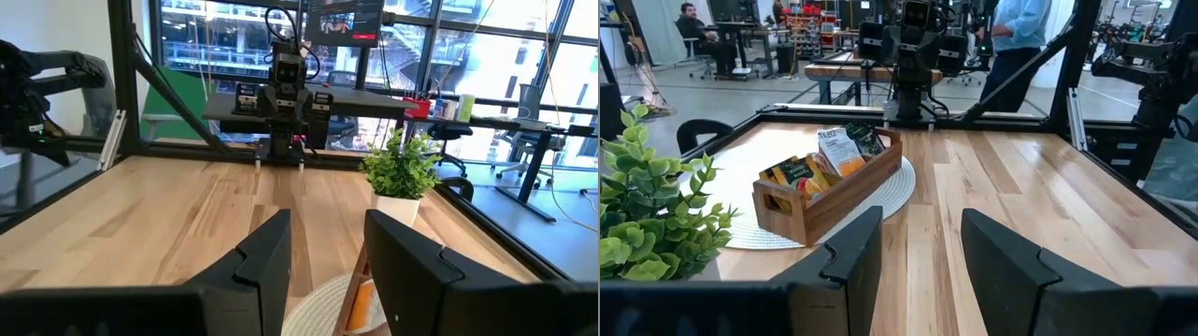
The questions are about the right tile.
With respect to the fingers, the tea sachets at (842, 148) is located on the left.
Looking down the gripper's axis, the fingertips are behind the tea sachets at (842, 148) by 12.3 inches.
